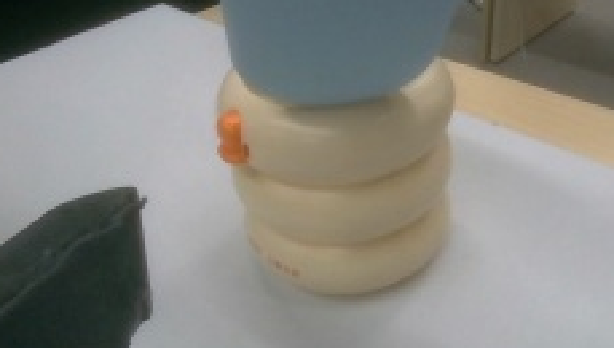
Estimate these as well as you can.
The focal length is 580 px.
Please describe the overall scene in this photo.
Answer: A cream-coloured object with stacked, rounded rings stands on a white surface, with a light blue item above it and a small orange part on its side. A dark object enters the view from the lower left. Some light brown wood is visible in the background.
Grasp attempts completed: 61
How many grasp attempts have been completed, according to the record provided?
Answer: According to the record, 61 grasp attempts have been completed.
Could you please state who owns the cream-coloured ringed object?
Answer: The photo does not show who owns it, so I cannot tell.
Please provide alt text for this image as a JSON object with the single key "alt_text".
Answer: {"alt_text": "A cream-coloured ringed object with a light blue item on top, standing on a white surface."}
Which of the point located at 341,191 and the spot at 467,103 is at the greater distance from the camera?
Answer: the spot at 467,103
